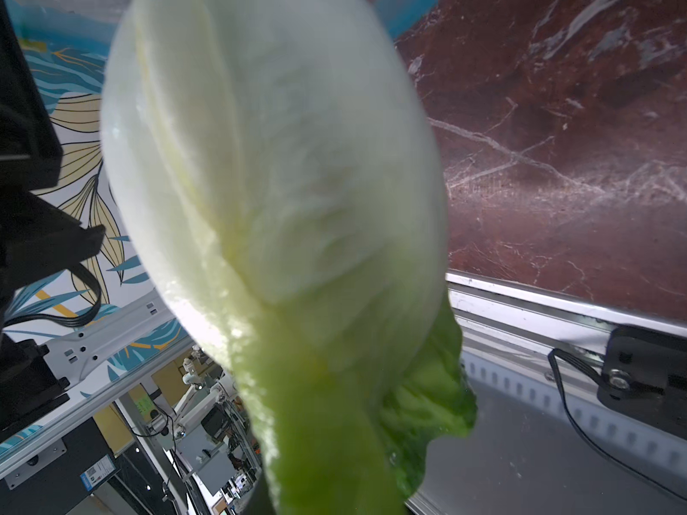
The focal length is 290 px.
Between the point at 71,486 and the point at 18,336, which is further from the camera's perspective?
the point at 71,486

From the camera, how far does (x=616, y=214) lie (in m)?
0.19

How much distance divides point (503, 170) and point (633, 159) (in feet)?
0.22

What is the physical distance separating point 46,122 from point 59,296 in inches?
28.00

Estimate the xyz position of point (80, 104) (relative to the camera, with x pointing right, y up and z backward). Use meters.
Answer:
(-0.555, 0.301, -0.561)

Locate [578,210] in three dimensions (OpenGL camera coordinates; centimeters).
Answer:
(15.5, 2.9, -20.6)

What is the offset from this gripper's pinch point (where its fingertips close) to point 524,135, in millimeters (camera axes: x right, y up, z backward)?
(128, 126, -109)

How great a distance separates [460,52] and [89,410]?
0.98 m

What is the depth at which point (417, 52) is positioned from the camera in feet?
0.73

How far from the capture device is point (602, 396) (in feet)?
0.77

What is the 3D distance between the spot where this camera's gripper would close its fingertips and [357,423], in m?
0.04

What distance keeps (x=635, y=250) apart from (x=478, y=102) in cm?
13.2

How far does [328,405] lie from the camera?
63 mm

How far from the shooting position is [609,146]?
0.594 feet

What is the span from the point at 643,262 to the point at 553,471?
23.7 centimetres

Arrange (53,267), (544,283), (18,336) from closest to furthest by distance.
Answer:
(53,267), (544,283), (18,336)

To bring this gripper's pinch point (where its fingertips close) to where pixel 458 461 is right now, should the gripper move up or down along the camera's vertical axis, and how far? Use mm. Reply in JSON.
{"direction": "down", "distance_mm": 221}

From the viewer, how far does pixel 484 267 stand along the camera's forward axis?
10.62 inches

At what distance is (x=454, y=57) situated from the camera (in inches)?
8.22

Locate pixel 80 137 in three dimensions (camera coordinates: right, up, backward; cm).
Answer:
(-56.2, 24.1, -57.1)

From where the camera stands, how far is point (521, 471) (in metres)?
0.35

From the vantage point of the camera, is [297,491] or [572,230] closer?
[297,491]

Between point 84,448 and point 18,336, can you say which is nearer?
point 18,336

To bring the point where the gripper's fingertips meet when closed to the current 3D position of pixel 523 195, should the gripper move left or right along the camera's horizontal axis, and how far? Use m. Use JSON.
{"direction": "right", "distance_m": 0.138}

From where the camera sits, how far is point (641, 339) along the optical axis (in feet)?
0.69

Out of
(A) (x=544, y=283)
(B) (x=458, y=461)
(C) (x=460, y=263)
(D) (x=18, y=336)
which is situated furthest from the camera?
(D) (x=18, y=336)

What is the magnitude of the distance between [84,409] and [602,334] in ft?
3.21
